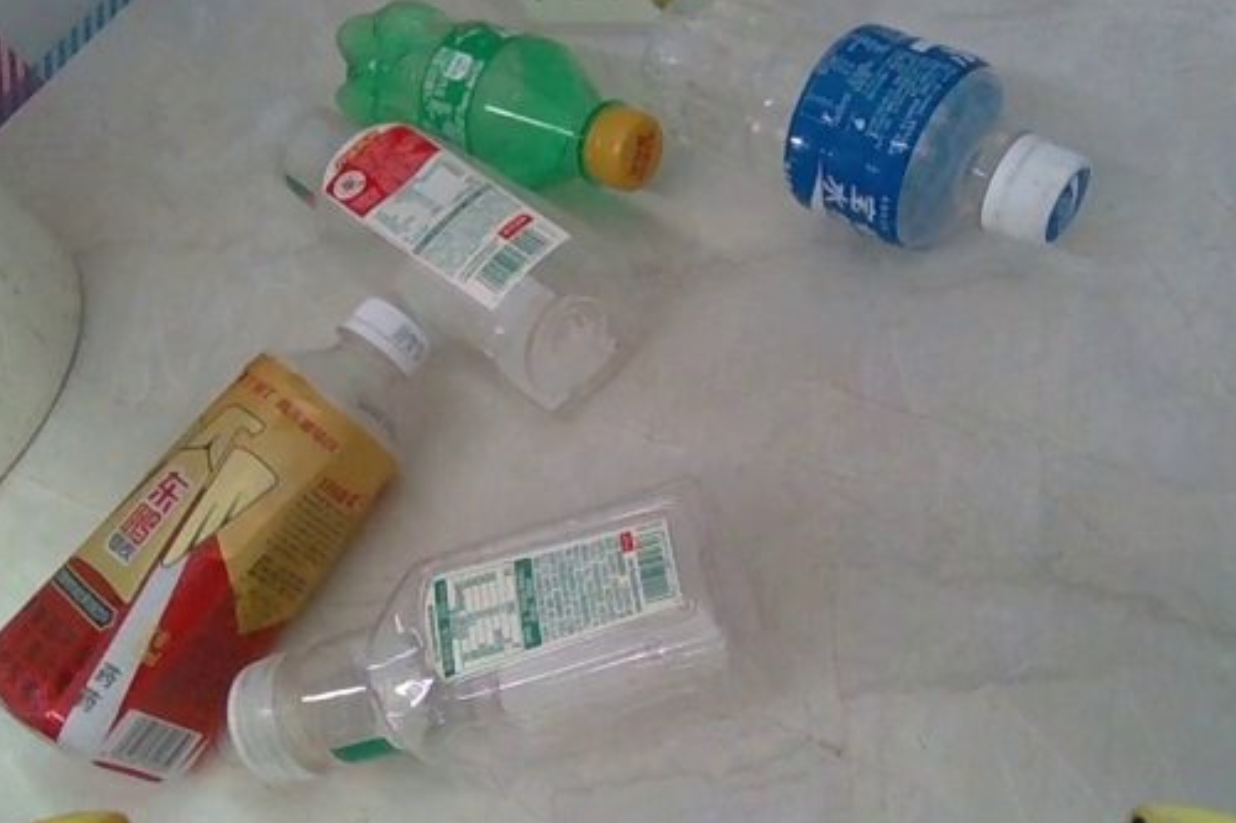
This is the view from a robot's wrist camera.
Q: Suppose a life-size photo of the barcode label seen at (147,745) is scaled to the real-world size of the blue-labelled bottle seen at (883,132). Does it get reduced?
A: no
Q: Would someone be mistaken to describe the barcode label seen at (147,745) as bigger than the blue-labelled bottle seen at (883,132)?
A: yes
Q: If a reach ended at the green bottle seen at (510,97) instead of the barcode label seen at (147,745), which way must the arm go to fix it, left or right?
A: left
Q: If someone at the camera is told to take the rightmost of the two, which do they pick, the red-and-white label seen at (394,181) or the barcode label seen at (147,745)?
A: the red-and-white label
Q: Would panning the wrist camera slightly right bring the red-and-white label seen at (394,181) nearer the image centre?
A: no
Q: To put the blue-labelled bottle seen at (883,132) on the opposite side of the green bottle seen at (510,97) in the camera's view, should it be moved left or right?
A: left
